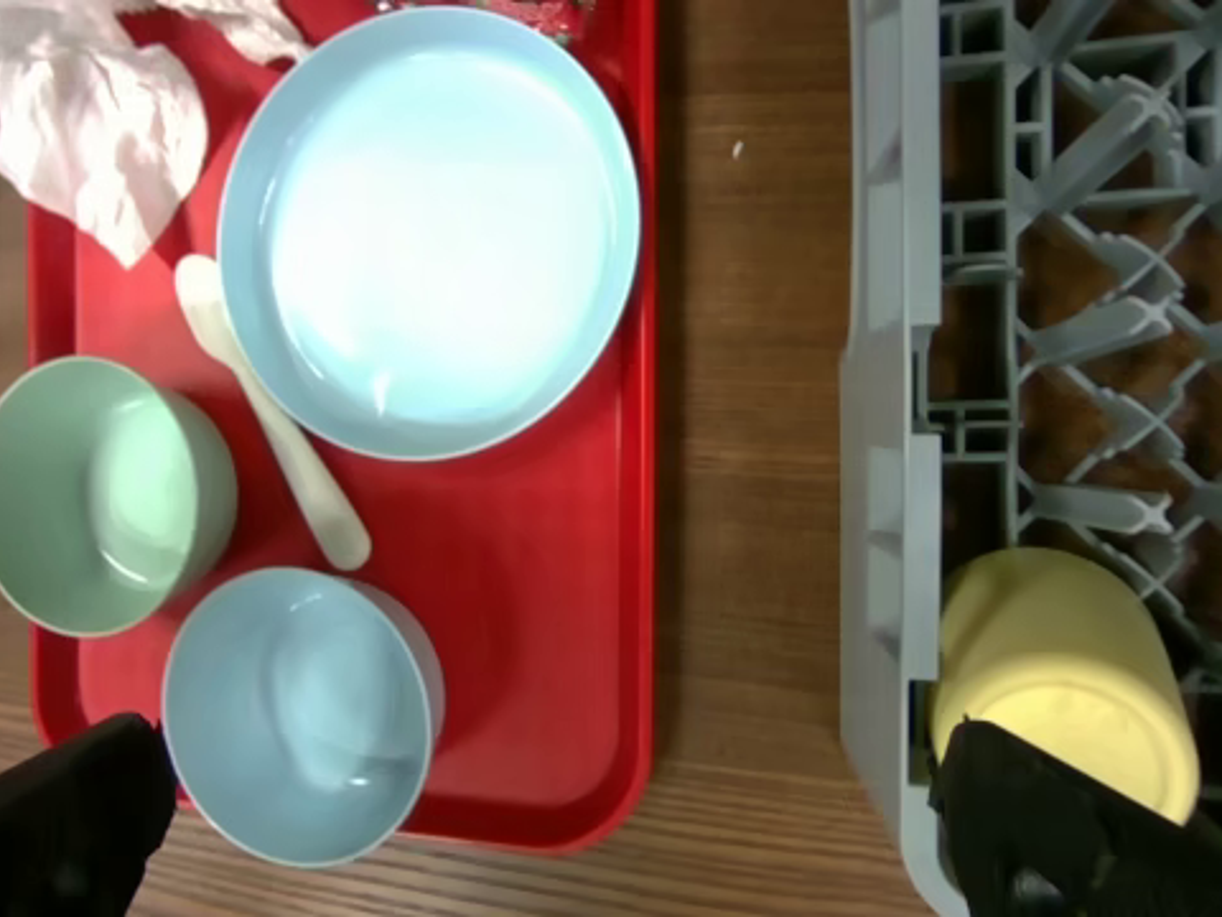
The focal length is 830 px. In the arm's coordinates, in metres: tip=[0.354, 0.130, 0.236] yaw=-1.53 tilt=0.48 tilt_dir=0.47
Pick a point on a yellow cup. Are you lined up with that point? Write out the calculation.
Yellow cup: at (1057, 671)
Going straight down, the gripper lands at: (683, 549)
Offset right in the image ≈ 0.099 m
Offset up in the image ≈ -0.017 m
Image right, in the arm's axes = (cos(yaw), sin(yaw)) = (cos(-1.53), sin(-1.53)) = (0.041, -0.999)
Image up, in the arm's axes = (-sin(yaw), cos(yaw)) = (0.999, 0.041)
Move = offset right × image right + offset up × image up = 0.099 × (0.041, -0.999) + (-0.017) × (0.999, 0.041) = (-0.013, -0.100) m
Goal = tip + move = (0.354, 0.130) + (-0.013, -0.100) = (0.341, 0.030) m
Distance to move = √((-0.013)² + (-0.100)²) = 0.101 m
Lined up (within 0.02 m)? 0.101 ≥ 0.02, so no
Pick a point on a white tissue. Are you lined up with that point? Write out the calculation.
White tissue: at (95, 100)
Going straight down, the gripper lands at: (683, 549)
Offset right in the image ≈ -0.261 m
Offset up in the image ≈ 0.198 m
Image right, in the arm's axes = (cos(yaw), sin(yaw)) = (cos(-1.53), sin(-1.53)) = (0.041, -0.999)
Image up, in the arm's axes = (-sin(yaw), cos(yaw)) = (0.999, 0.041)
Move = offset right × image right + offset up × image up = -0.261 × (0.041, -0.999) + 0.198 × (0.999, 0.041) = (0.187, 0.269) m
Goal = tip + move = (0.354, 0.130) + (0.187, 0.269) = (0.541, 0.399) m
Distance to move = √(0.187² + 0.269²) = 0.328 m
Lined up (within 0.02 m)? 0.328 ≥ 0.02, so no
